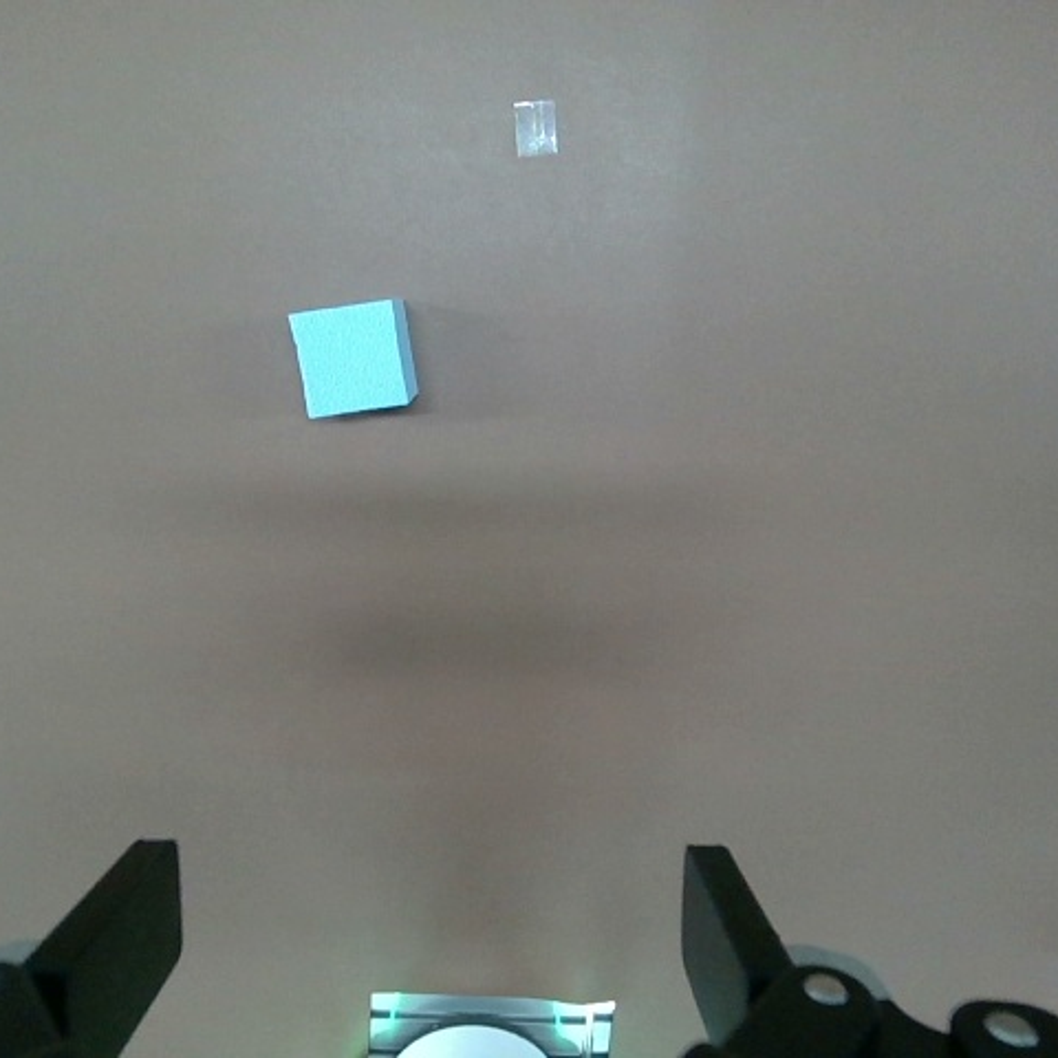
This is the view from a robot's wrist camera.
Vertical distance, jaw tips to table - 414 mm
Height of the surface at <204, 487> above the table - 0 mm
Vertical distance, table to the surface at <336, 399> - 50 mm
